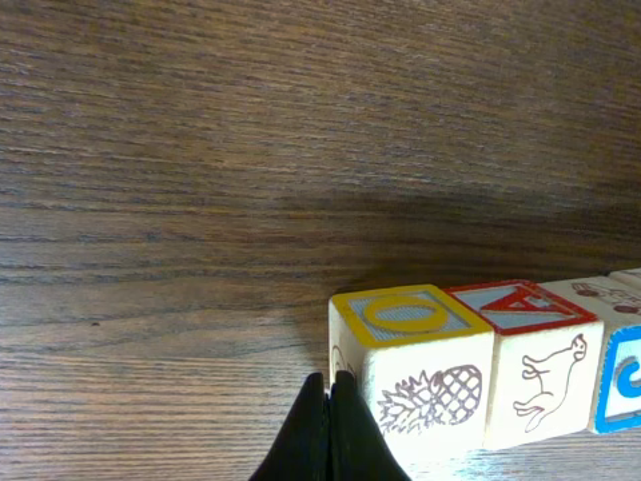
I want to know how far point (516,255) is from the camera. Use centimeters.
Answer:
12.5 centimeters.
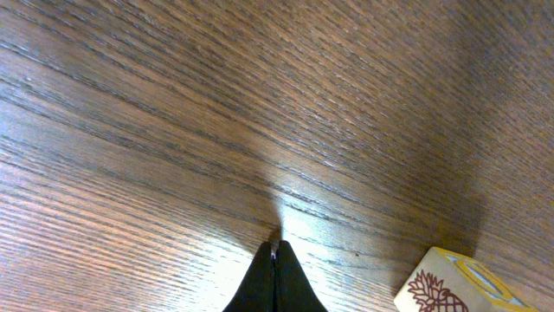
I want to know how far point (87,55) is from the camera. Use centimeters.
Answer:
6.6 centimeters.
